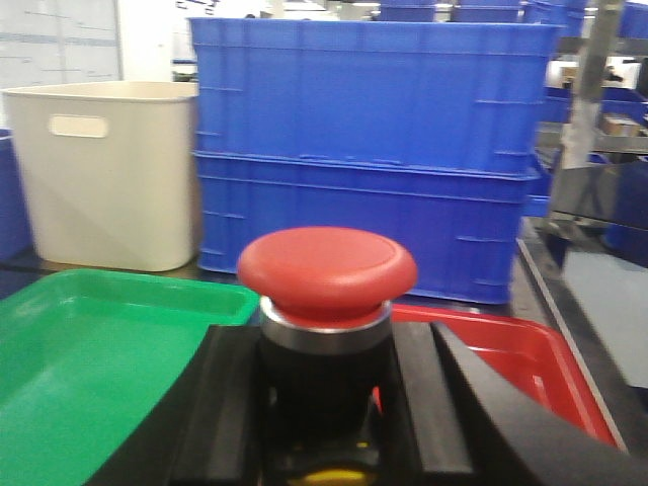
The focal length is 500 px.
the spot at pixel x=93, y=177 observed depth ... 63.8 centimetres
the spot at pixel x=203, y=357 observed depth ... 10.1 centimetres
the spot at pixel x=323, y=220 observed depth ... 63.3 centimetres
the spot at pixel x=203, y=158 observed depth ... 63.5 centimetres
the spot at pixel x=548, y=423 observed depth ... 7.5 centimetres
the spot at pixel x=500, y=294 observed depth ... 61.0 centimetres
